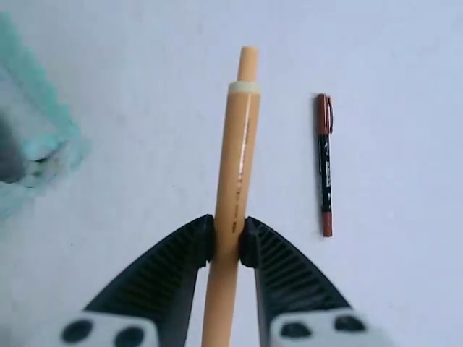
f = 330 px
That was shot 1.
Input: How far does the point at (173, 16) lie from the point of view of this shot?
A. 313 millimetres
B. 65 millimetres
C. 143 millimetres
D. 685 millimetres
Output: A
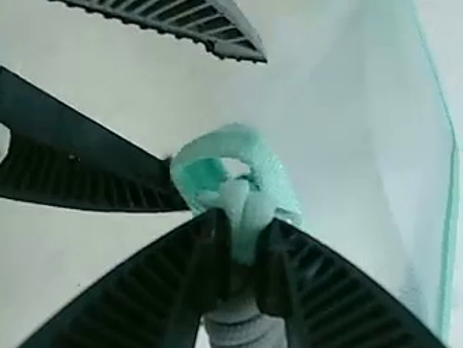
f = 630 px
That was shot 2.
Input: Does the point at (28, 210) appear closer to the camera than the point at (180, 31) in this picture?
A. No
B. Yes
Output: A
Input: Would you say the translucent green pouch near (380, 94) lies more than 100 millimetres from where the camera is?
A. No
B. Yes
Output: B
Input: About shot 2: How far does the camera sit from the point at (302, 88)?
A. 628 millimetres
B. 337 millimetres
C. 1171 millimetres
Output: B
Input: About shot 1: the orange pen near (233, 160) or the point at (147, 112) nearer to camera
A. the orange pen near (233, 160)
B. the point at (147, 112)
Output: A
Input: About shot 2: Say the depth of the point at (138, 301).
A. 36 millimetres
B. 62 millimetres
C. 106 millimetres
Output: C
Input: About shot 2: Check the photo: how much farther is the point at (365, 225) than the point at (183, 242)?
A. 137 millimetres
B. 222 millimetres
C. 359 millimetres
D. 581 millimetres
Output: B
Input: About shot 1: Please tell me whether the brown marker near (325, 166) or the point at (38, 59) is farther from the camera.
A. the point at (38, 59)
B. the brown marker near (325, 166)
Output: B
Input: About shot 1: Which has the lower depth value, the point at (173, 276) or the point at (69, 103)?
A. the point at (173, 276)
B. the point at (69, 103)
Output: A
